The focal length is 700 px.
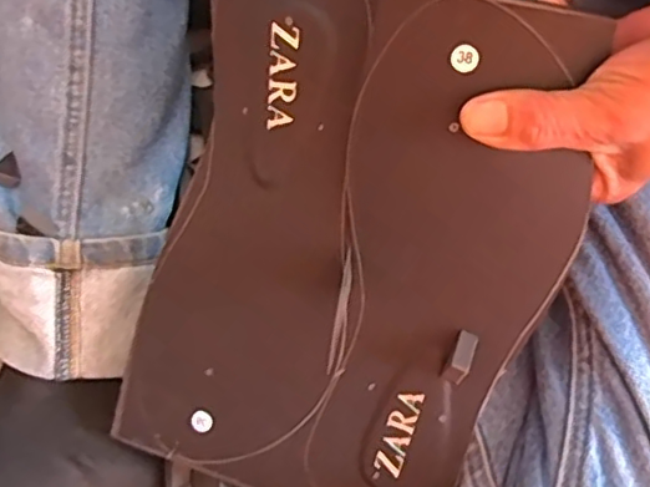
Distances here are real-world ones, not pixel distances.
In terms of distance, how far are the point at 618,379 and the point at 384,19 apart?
18.4 centimetres

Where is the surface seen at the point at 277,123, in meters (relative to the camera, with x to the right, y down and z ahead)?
(-0.021, -0.054, 0.312)

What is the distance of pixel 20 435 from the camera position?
1.244 feet

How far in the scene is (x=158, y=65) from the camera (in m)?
0.405

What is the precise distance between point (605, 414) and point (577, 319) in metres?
0.046

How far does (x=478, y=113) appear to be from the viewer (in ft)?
0.866

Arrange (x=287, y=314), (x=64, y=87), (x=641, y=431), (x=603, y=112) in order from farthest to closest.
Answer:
(x=64, y=87)
(x=287, y=314)
(x=641, y=431)
(x=603, y=112)

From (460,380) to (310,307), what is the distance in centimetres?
7.6

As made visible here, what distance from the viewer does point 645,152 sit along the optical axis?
260 mm

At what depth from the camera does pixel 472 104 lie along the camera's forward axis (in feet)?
0.869

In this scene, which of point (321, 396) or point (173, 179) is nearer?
point (321, 396)

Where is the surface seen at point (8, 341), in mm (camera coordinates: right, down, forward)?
(-173, 53, 400)

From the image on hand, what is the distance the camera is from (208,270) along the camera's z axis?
342 mm

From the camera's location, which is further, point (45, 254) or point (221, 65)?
point (45, 254)

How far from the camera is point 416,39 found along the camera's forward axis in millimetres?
265

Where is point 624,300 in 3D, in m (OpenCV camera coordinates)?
(0.139, 0.026, 0.317)

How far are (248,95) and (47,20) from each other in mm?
140

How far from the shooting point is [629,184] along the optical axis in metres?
0.279

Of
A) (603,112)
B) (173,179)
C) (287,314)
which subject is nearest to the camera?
(603,112)

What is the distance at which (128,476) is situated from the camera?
386 mm

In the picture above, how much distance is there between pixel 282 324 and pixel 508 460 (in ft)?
0.406

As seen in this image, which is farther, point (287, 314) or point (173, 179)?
point (173, 179)

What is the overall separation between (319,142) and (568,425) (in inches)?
6.51
